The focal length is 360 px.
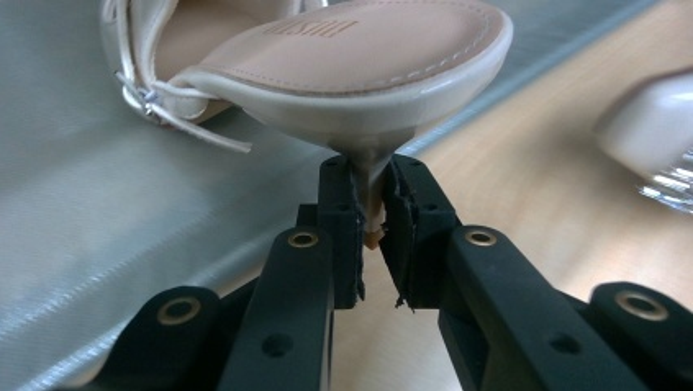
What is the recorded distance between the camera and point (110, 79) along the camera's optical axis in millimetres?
185

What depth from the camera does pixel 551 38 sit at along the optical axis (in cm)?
21.8

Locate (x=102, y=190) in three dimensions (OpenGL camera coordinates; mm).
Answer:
(-109, 2, -158)

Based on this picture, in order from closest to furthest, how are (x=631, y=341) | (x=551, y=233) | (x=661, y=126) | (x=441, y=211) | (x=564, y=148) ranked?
(x=631, y=341), (x=441, y=211), (x=661, y=126), (x=551, y=233), (x=564, y=148)

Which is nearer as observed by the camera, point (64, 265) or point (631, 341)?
point (631, 341)

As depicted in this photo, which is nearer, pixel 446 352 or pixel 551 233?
pixel 446 352

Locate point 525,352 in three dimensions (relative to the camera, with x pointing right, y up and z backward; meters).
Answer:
(0.025, -0.022, -0.050)

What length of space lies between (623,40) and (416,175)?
219 millimetres

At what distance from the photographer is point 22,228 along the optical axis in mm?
149

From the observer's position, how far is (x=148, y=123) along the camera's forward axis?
175 mm

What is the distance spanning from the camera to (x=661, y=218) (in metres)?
0.171

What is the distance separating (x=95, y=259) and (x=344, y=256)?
0.390 ft

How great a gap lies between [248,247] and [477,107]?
13.7 cm

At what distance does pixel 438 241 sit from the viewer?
0.085 metres

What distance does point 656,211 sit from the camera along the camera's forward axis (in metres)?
0.173

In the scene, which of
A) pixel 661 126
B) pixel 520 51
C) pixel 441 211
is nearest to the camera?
pixel 441 211

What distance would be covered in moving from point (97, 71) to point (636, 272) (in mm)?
282

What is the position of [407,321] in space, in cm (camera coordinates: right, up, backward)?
(2.5, -5.1, -14.4)

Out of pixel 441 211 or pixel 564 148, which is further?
pixel 564 148

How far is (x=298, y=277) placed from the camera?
2.64 inches

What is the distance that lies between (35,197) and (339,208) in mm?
152

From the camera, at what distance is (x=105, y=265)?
143 millimetres

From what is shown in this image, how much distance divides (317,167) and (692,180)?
0.503 feet
